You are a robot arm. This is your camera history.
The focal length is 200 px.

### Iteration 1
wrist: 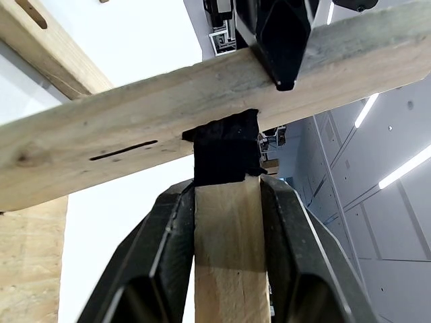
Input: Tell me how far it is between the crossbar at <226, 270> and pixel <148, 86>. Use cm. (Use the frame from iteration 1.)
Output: About 7.2 cm.

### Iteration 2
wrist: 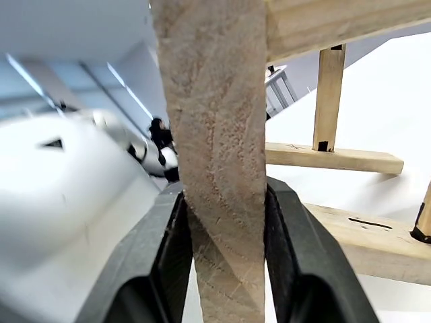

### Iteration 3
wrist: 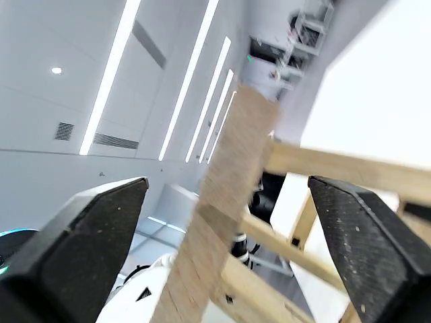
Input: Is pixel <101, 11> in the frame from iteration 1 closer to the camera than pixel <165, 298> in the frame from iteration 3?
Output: No.
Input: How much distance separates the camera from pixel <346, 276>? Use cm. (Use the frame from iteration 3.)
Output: About 6.9 cm.
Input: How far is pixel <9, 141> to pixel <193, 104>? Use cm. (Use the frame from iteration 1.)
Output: About 7.1 cm.
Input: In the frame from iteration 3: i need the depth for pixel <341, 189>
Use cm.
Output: About 7.2 cm.
